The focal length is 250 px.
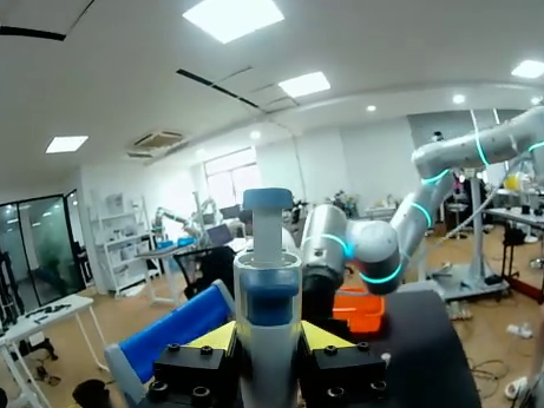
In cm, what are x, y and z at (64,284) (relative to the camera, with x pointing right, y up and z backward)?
(-468.4, -166.9, -397.5)

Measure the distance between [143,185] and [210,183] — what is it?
5.805 ft

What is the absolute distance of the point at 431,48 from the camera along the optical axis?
6.871ft

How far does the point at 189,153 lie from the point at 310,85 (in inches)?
126.67

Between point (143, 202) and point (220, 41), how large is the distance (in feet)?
12.818

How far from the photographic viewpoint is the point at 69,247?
4305 mm

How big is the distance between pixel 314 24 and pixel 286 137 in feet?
12.344

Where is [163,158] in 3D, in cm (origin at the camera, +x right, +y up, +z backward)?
(-233.5, 102.9, -503.1)

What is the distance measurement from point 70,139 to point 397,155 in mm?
5910

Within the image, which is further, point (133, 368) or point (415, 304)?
point (415, 304)

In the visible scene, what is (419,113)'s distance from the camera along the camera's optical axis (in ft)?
15.020

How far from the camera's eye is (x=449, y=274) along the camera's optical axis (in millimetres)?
2074

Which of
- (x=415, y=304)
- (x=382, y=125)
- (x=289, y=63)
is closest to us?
(x=415, y=304)

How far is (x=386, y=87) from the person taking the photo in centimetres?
339.0

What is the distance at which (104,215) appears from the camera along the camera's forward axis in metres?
4.041

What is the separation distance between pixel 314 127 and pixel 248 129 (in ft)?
5.040

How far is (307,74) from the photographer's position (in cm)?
282.4

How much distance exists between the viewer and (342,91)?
11.732ft

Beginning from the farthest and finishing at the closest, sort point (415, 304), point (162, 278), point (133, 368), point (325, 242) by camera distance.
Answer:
point (162, 278), point (415, 304), point (325, 242), point (133, 368)

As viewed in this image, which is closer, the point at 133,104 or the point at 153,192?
the point at 133,104

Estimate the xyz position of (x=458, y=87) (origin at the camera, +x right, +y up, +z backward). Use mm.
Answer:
(3075, 2037, -2981)

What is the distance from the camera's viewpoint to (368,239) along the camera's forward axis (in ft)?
1.521

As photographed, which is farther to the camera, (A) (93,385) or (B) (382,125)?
(B) (382,125)
